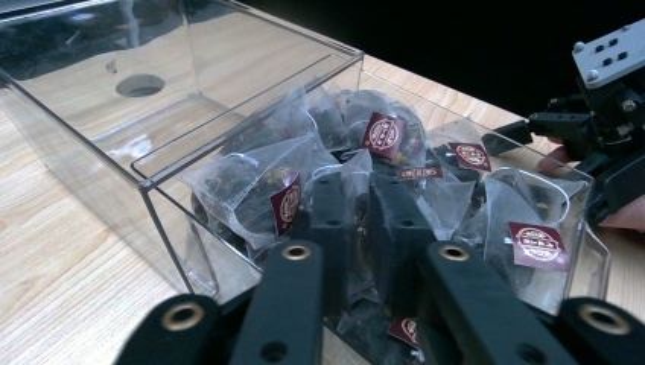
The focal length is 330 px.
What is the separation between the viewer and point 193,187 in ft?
0.433

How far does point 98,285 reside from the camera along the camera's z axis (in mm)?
203

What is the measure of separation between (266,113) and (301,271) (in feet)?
0.353

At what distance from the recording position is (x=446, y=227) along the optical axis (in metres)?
0.139

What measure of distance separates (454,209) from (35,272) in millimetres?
249

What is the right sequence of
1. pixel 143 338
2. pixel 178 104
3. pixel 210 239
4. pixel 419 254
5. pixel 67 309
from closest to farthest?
pixel 143 338 < pixel 419 254 < pixel 210 239 < pixel 67 309 < pixel 178 104

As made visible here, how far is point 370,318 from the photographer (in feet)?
0.344

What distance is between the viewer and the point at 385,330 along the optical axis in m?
0.110

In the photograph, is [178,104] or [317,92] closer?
[317,92]

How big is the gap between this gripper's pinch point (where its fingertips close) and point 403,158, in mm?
69

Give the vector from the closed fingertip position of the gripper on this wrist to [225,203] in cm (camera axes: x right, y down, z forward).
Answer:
(-4.6, 0.1, 1.0)

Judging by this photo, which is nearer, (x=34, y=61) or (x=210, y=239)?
(x=210, y=239)

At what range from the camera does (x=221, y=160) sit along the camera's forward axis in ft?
0.442

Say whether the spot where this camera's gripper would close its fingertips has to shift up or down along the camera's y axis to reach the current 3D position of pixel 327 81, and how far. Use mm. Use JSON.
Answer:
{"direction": "up", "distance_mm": 64}

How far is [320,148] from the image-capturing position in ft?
0.500

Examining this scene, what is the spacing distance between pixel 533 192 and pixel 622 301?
0.146 meters

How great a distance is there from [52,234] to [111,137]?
0.344ft

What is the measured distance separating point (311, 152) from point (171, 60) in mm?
232

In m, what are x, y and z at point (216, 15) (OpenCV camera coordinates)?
(-0.086, -0.137, 0.269)

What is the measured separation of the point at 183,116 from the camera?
0.324 meters

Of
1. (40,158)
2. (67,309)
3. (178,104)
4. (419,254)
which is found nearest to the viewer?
(419,254)

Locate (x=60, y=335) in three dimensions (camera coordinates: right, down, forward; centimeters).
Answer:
(-14.6, 8.6, 18.2)

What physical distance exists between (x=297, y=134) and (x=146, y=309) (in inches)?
5.61

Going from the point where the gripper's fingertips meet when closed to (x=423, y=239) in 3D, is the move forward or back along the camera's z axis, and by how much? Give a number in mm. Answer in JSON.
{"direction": "back", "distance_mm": 35}

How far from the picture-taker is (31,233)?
0.732ft

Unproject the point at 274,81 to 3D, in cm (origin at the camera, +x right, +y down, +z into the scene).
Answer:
(-3.8, -8.3, 27.1)

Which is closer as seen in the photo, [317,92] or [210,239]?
[210,239]
